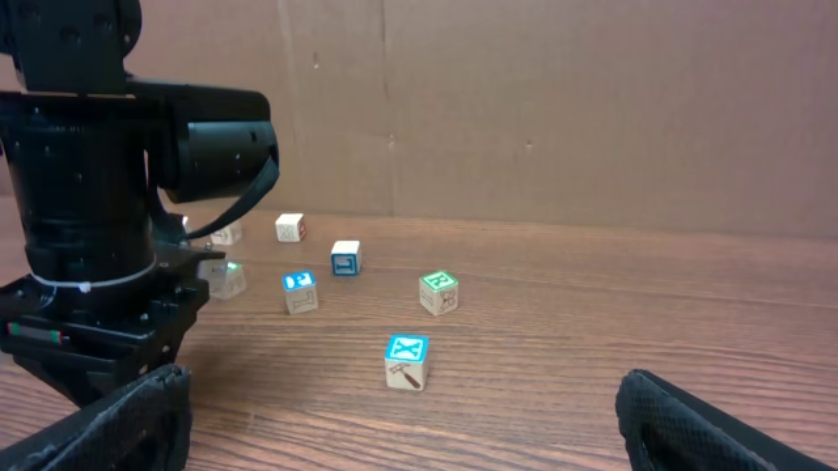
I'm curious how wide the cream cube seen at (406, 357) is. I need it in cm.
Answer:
Probably around 3.2 centimetres.
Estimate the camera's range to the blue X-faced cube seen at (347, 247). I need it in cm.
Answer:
I'd say 49.3 centimetres.
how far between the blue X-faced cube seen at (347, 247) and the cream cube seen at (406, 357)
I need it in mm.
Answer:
Estimated: 199 millimetres.
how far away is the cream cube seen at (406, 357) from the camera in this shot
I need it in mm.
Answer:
Somewhere near 324 millimetres.
